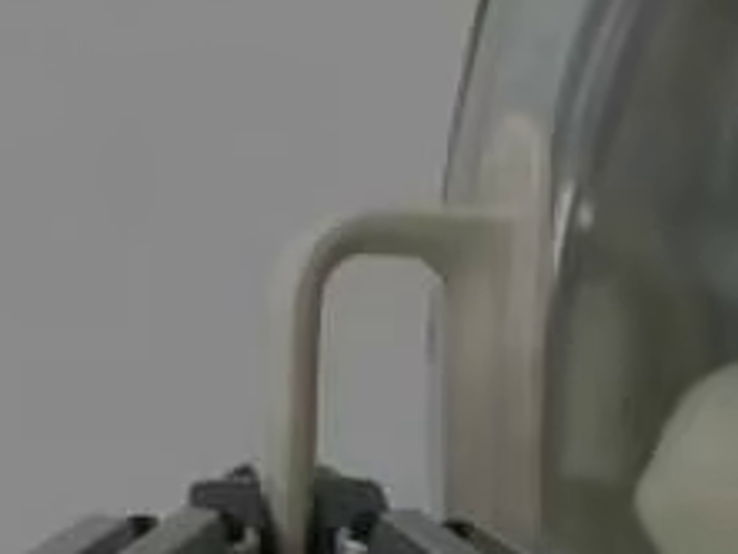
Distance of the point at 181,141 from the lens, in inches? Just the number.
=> 19.3
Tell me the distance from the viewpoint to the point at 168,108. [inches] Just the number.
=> 19.2
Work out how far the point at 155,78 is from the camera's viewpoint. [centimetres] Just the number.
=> 48.3
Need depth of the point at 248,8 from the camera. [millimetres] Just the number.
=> 484
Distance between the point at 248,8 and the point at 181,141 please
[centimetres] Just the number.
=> 6.7
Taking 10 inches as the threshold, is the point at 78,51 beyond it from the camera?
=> yes
